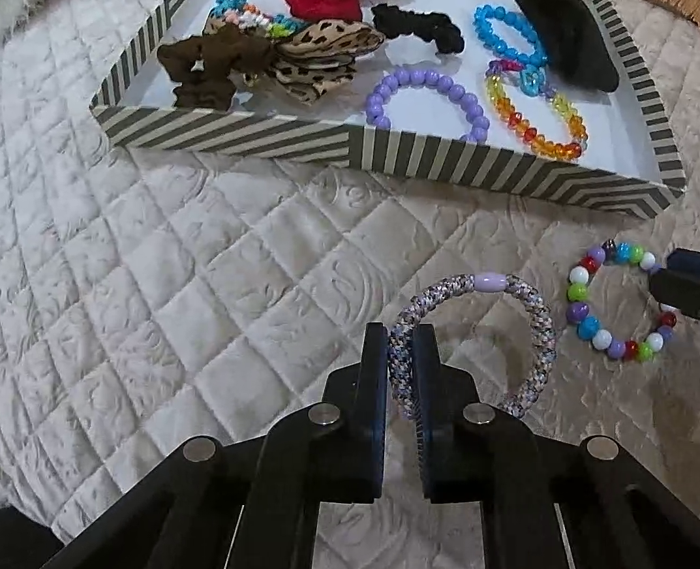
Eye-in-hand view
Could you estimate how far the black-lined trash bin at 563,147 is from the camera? No black-lined trash bin in view
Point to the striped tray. 245,137
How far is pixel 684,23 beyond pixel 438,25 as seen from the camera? Roughly 86mm
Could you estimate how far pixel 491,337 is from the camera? Roughly 166mm
